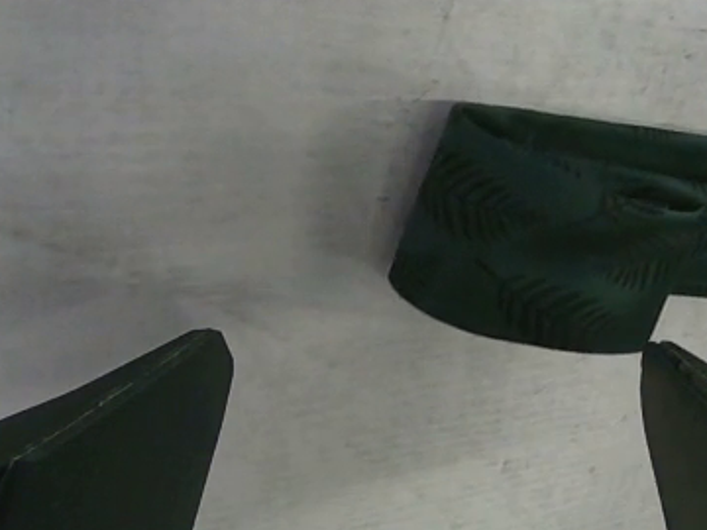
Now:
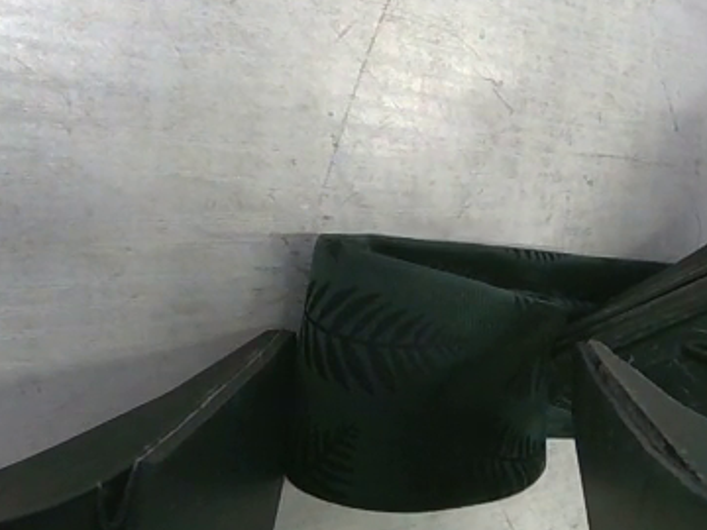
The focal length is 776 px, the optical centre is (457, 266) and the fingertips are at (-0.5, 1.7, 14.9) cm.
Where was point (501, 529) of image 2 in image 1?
[575, 360]
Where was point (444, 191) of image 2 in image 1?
[543, 61]
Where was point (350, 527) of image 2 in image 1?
[444, 341]
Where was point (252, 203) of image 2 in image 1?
[371, 66]
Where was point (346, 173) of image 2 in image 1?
[454, 42]
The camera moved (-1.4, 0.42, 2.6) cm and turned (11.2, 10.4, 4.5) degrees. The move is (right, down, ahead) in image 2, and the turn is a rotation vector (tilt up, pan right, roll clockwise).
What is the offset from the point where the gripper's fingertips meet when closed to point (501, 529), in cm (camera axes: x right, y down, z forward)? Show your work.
Same point in image 1: (575, 360)
Lens distortion: small
Without the rotation = (575, 360) rotated by (-11.2, -10.4, -4.5) degrees = (448, 513)
Shift in x = 448 − 501 = -53 px
Pixels from centre = 448 − 457 = -9 px
Depth = (focal length × move right − pixels from centre × move ahead) / shift = (776 × (-1.4) − (-9) × 2.6) / (-53) = (-1086.4 − (-23.4)) / (-53) = -1063 / (-53) = 20.1 cm
Right of the camera = (x − centre x) × depth / focal length = (501 − 457) × 20.1 / 776 = 1.1 cm
Down from the camera = (y − centre y) × depth / focal length = (529 − 266) × 20.1 / 776 = 6.8 cm
Offset = (right, down, depth) − fingertips = (1.1, 6.8, 20.1) − (-0.5, 1.7, 14.9) = (1.6, 5.1, 5.2) cm
If I closed now, would that point be between the fingertips? no
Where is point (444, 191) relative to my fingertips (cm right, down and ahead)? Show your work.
Same point in image 1: (543, 61)
Lens distortion: small
Without the rotation = (543, 61) rotated by (-11.2, -10.4, -4.5) degrees = (391, 217)
Shift in x = 391 − 444 = -53 px
Pixels from centre = 391 − 457 = -66 px
Depth = (focal length × move right − pixels from centre × move ahead) / shift = (776 × (-1.4) − (-66) × 2.6) / (-53) = (-1086.4 − (-171.6)) / (-53) = -914.8 / (-53) = 17.3 cm
Right of the camera = (x − centre x) × depth / focal length = (444 − 457) × 17.3 / 776 = -0.3 cm
Down from the camera = (y − centre y) × depth / focal length = (191 − 266) × 17.3 / 776 = -1.7 cm
Offset = (right, down, depth) − fingertips = (-0.3, -1.7, 17.3) − (-0.5, 1.7, 14.9) = (0.2, -3.4, 2.4) cm
If I closed now, would that point be between the fingertips? no
